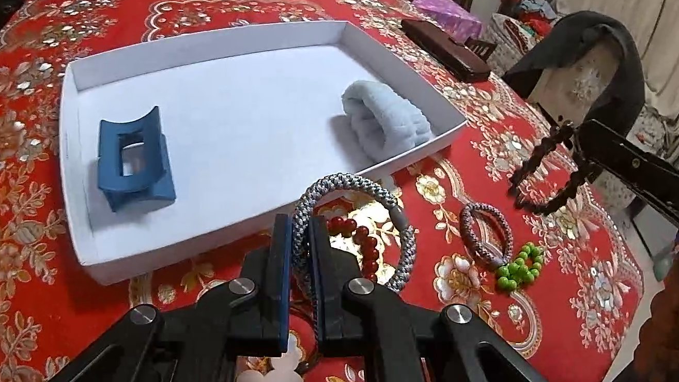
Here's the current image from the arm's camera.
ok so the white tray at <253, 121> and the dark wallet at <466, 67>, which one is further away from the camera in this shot dark wallet
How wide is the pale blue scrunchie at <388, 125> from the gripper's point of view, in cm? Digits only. 5.4
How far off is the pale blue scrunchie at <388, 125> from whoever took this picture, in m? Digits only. 0.236
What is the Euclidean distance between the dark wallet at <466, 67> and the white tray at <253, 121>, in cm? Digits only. 34.3
